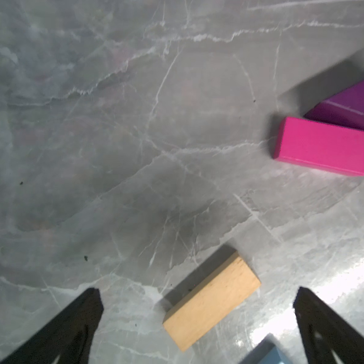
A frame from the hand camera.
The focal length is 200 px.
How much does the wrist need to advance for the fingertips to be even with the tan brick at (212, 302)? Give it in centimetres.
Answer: 3.4 cm
